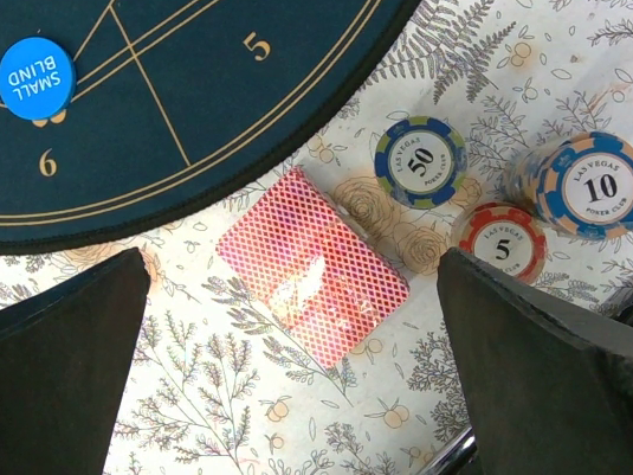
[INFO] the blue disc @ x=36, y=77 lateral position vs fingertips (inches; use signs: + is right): -6
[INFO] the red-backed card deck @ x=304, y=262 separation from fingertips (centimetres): 13
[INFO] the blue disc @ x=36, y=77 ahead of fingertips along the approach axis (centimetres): 17
